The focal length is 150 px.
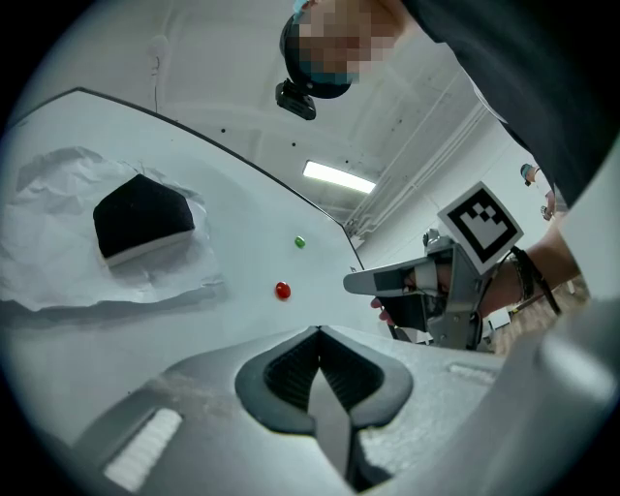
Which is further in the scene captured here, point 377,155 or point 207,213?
point 377,155

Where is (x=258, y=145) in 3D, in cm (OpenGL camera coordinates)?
(-83.9, 160.2, -185.3)

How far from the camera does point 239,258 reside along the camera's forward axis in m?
0.211

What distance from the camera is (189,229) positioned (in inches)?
5.66

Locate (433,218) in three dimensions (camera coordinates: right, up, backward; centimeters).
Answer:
(230.0, 63.1, -230.6)

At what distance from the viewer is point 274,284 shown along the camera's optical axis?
23.6 cm

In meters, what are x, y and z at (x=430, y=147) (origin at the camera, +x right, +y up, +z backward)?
(2.320, 2.058, -2.063)

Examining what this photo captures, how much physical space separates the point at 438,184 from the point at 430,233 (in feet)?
10.766

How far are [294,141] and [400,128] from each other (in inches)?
83.14

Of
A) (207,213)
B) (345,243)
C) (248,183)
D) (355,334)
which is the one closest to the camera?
(355,334)

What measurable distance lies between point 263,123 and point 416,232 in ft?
10.789

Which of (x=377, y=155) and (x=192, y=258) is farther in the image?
(x=377, y=155)

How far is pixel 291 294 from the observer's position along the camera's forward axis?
0.252 meters

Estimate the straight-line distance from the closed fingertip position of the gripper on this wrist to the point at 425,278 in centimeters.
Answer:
10.1

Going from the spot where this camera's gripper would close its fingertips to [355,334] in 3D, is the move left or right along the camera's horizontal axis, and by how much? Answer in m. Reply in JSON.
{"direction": "right", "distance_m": 0.020}

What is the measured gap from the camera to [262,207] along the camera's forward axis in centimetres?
32.6

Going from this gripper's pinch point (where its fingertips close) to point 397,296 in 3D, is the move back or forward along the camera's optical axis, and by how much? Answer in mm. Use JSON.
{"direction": "forward", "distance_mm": 53}

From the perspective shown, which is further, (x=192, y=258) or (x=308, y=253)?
(x=308, y=253)

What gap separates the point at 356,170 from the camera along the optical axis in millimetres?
2693

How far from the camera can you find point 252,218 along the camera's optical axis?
0.281 m

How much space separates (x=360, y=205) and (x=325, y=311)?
9.780 ft

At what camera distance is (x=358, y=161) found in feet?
8.258

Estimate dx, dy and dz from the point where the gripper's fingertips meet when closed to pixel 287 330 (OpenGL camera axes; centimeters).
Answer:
(-4.7, -6.6, -9.1)

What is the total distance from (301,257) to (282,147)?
2.391m

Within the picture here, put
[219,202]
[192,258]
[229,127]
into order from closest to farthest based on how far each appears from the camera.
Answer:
[192,258], [219,202], [229,127]

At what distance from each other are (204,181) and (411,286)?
0.358 meters

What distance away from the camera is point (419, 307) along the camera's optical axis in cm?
15.0
